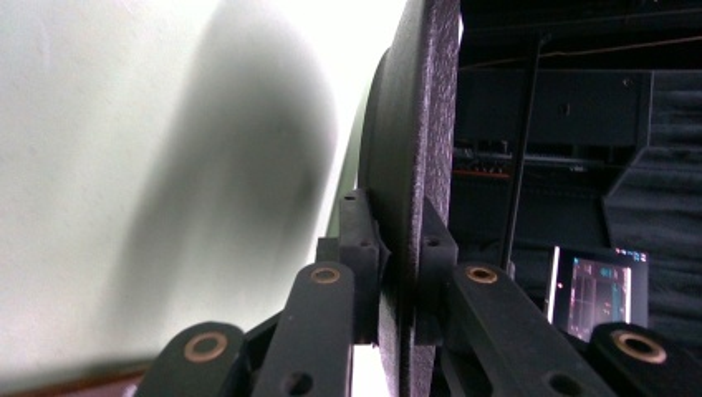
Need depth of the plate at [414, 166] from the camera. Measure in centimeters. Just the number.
7.9
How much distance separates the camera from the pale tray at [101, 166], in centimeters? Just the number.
13.1
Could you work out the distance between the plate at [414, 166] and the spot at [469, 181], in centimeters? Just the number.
180.4
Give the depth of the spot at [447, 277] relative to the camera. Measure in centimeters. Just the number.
7.7
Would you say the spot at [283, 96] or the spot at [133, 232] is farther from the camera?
spot at [283, 96]
